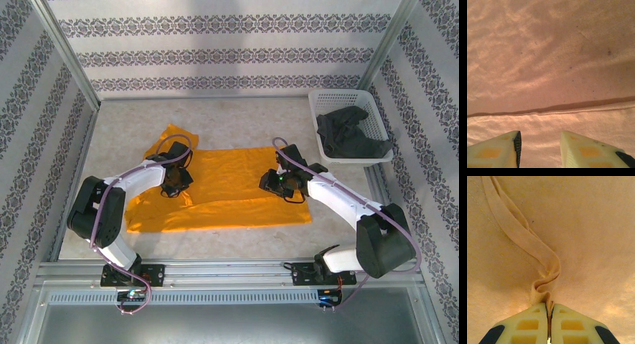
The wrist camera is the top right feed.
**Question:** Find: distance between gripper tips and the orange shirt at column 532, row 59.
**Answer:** about 0.099 m

